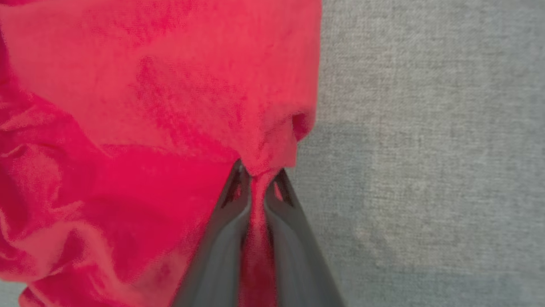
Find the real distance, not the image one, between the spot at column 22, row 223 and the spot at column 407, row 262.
around 17.9 centimetres
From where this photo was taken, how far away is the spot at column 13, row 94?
around 13.2 centimetres
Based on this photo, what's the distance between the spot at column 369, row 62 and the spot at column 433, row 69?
around 2.5 centimetres
